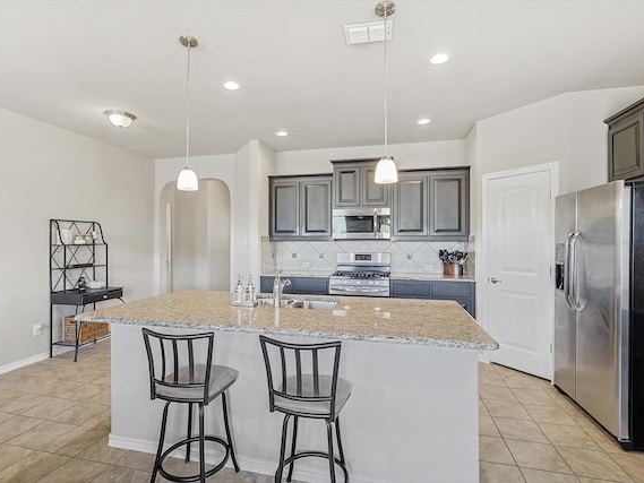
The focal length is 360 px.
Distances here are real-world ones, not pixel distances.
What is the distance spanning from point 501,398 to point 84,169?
5.10 meters

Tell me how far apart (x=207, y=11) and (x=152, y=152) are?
358 centimetres

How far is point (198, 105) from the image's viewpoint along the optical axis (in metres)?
3.47

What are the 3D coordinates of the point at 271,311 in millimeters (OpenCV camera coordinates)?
(-317, 433, 2223)

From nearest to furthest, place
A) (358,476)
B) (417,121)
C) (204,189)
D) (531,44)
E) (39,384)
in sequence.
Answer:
(358,476)
(531,44)
(39,384)
(417,121)
(204,189)

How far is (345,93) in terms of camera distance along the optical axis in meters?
3.25

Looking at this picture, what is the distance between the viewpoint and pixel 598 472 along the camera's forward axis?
215 cm

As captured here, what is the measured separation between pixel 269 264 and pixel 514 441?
137 inches

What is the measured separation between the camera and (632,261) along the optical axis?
2388mm

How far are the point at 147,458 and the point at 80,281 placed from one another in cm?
281

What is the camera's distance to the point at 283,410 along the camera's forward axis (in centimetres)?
169

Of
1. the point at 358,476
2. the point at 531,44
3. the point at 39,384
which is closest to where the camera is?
the point at 358,476

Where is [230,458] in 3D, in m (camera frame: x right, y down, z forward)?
(-0.55, 1.29, 2.14)

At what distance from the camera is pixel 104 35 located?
7.43 feet

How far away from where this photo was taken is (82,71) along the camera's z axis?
2.73m

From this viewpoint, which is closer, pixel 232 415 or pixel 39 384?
pixel 232 415

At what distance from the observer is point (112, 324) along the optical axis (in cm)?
213

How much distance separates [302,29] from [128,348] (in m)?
2.30

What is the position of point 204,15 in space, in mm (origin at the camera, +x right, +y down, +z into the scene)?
(-693, -1328, 2100)

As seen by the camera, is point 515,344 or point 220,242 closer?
point 515,344

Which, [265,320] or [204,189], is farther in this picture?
[204,189]

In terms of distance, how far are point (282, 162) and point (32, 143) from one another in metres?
2.93

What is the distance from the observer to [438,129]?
4.35 metres
